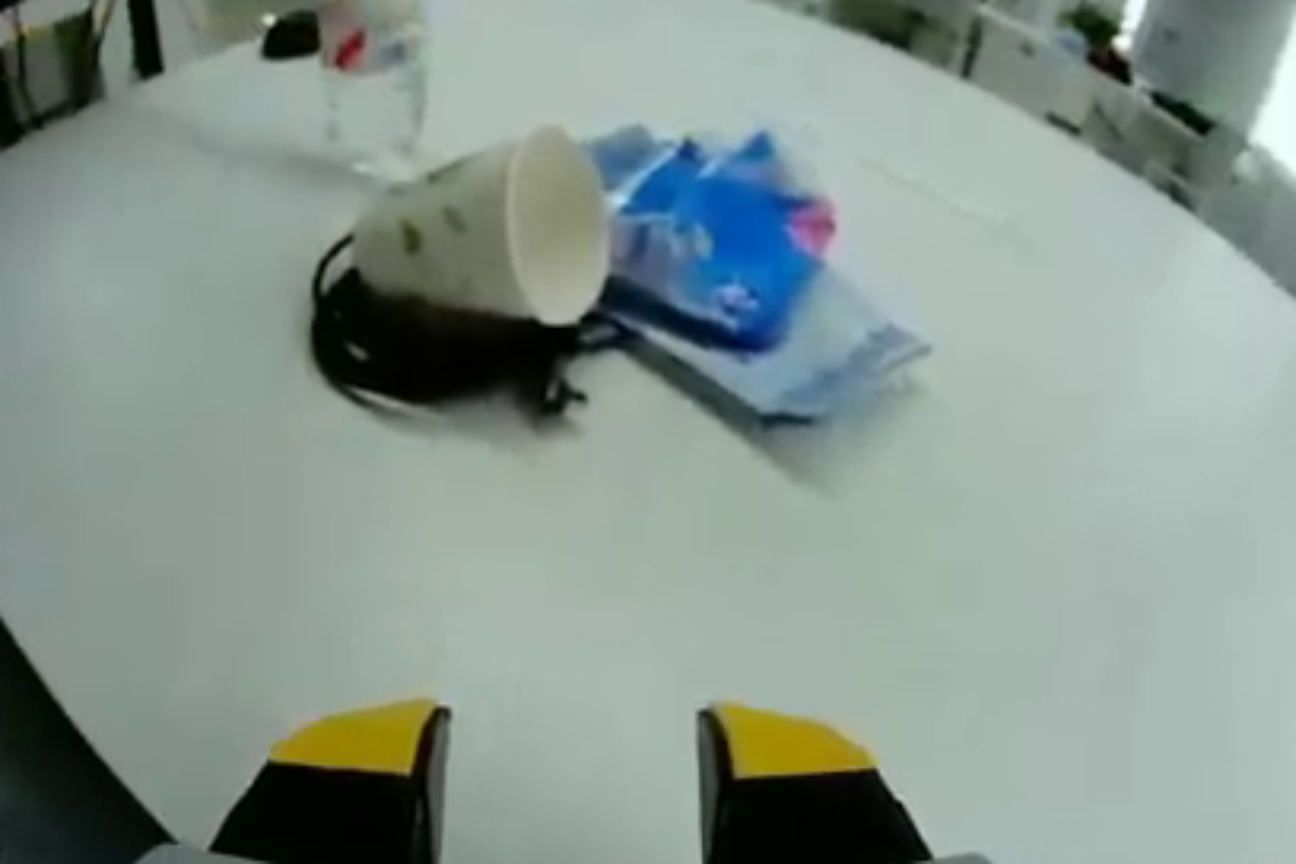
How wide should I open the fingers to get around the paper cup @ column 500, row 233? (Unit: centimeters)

Approximately 5.4 centimeters

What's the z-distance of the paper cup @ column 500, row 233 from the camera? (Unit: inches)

Approximately 8.3 inches

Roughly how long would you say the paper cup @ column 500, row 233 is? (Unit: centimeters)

Approximately 9.5 centimeters

